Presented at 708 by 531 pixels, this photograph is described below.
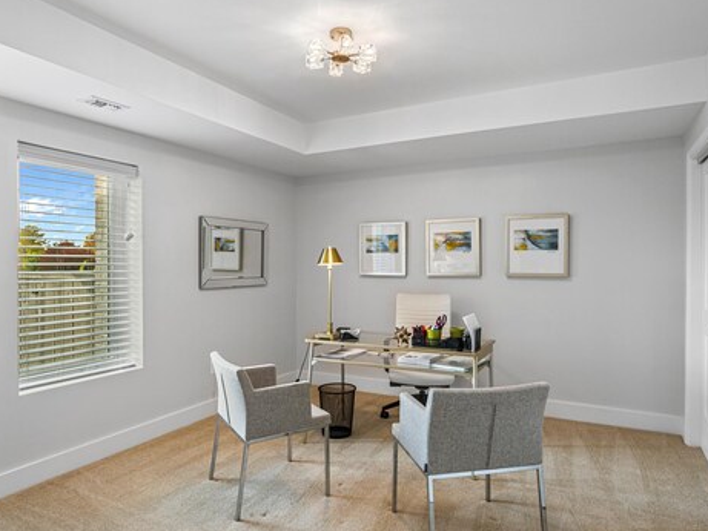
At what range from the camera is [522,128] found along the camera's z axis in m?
3.73

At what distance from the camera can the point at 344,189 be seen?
5.40 m

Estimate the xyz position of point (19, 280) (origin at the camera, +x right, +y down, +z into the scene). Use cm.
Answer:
(-209, 9, 309)

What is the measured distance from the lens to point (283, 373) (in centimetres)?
548

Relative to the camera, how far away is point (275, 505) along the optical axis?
2776 millimetres

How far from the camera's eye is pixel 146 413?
3854mm

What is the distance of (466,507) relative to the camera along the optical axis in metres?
2.78

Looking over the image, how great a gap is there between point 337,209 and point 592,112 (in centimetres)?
271

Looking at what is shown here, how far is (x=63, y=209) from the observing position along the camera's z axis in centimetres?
340

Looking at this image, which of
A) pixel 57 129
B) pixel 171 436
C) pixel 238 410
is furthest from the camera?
pixel 171 436

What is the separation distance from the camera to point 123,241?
3783 mm

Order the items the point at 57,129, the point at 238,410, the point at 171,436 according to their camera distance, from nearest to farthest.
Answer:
the point at 238,410 < the point at 57,129 < the point at 171,436

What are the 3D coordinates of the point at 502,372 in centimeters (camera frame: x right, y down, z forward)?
(138, 99, 462)

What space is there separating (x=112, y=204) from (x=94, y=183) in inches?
8.0

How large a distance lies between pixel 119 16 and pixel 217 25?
50 cm

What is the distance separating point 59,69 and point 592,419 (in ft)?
15.0

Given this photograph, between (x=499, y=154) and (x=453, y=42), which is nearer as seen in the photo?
(x=453, y=42)

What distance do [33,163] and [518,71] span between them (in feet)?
10.6

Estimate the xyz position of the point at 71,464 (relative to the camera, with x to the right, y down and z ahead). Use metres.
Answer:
(-1.87, 1.32, 3.25)

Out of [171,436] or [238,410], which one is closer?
[238,410]

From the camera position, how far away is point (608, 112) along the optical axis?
11.2 ft

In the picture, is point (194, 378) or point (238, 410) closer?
point (238, 410)

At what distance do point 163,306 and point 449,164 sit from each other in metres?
2.91
